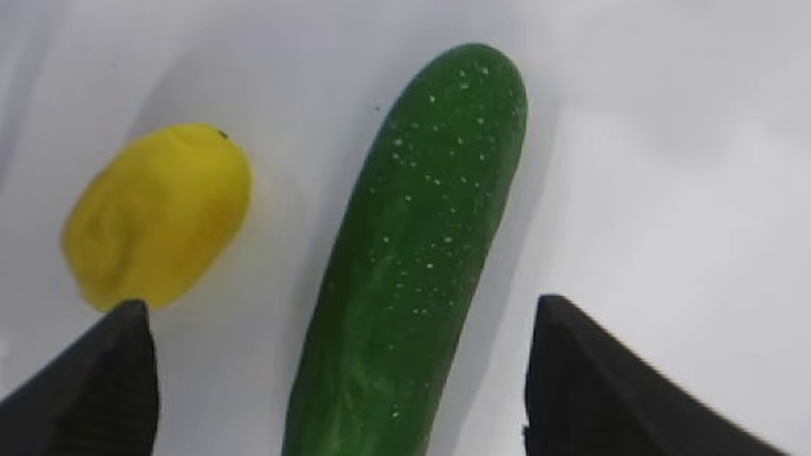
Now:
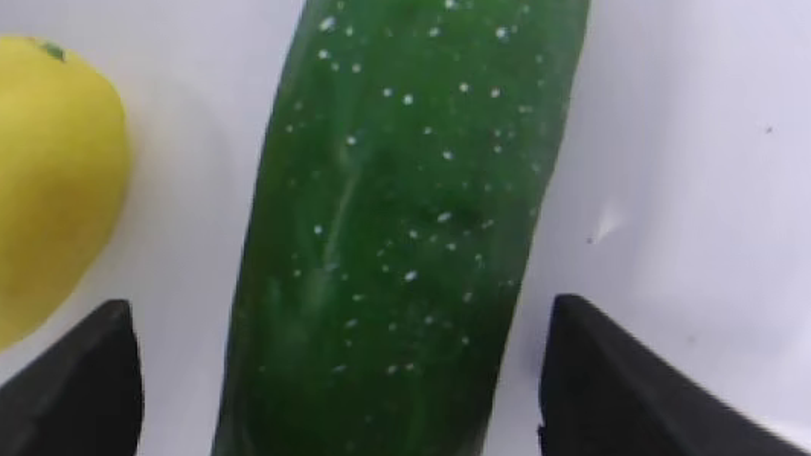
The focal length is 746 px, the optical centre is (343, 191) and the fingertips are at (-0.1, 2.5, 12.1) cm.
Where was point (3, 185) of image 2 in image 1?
[196, 205]
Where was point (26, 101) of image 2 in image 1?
[213, 159]
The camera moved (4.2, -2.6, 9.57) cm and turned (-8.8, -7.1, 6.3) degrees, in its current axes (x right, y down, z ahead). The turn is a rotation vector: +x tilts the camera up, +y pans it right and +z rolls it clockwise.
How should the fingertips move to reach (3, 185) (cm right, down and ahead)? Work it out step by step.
In image 1: (196, 205)
Lens distortion: small
Corrected for the turn = (196, 205) rotated by (8.8, 7.1, -6.3) degrees = (286, 102)
Shift in x = 286 - 3 = 283 px
Pixels from centre = 286 - 343 = -57 px
Depth = (focal length * move right - pixels from centre * move ahead) / shift = (746 * 4.2 - (-57) * 9.57) / 283 = (3133.2 - (-545.49)) / 283 = 3678.69 / 283 = 13.0 cm
Right of the camera = (x - centre x) * depth / focal length = (3 - 343) * 13.0 / 746 = -5.9 cm
Down from the camera = (y - centre y) * depth / focal length = (185 - 191) * 13.0 / 746 = -0.1 cm
From the fingertips = (right, down, depth) - fingertips = (-5.9, -0.1, 13.0) - (-0.1, 2.5, 12.1) = (-5.8, -2.6, 0.9) cm
Is that point where the fingertips would close? no
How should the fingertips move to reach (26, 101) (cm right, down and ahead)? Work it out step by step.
In image 1: (213, 159)
Lens distortion: small
Corrected for the turn = (213, 159) rotated by (8.8, 7.1, -6.3) degrees = (296, 53)
Shift in x = 296 - 26 = 270 px
Pixels from centre = 296 - 343 = -47 px
Depth = (focal length * move right - pixels from centre * move ahead) / shift = (746 * 4.2 - (-47) * 9.57) / 270 = (3133.2 - (-449.79)) / 270 = 3582.99 / 270 = 13.3 cm
Right of the camera = (x - centre x) * depth / focal length = (26 - 343) * 13.3 / 746 = -5.7 cm
Down from the camera = (y - centre y) * depth / focal length = (101 - 191) * 13.3 / 746 = -1.6 cm
From the fingertips = (right, down, depth) - fingertips = (-5.7, -1.6, 13.3) - (-0.1, 2.5, 12.1) = (-5.6, -4.1, 1.2) cm
Is that point where the fingertips would close? no
